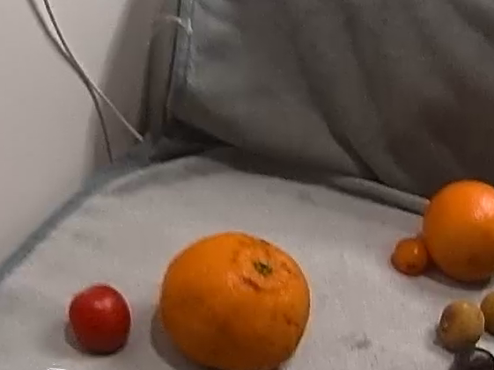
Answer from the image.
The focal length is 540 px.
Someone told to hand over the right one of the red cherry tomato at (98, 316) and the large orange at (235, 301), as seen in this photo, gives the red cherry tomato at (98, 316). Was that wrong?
yes
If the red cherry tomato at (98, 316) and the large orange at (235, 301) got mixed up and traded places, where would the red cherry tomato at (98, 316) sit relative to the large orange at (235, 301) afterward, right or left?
right
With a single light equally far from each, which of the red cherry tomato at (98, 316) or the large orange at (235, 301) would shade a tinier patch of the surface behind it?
the red cherry tomato
